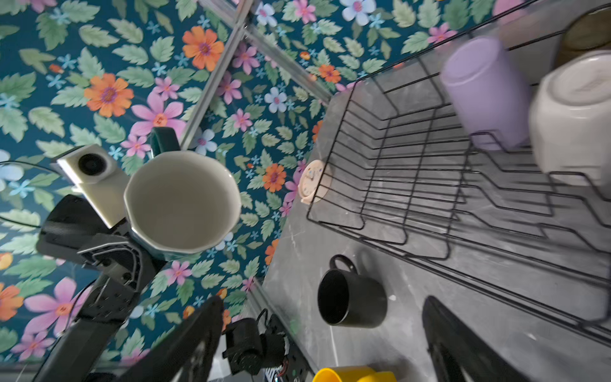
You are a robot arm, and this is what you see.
If this photo were flipped horizontally, left to right, would the mug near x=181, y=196 be on the right or left side of the lilac tumbler?
Answer:
Right.
Sweeping the gripper from the image's left edge toward its right edge, which object does it meet first, the mug or the lilac tumbler?
Answer:
The mug.
With a gradient filter shading the lower part of the frame, which of the lilac tumbler or the mug receives heavier shading?
Answer:
The mug.
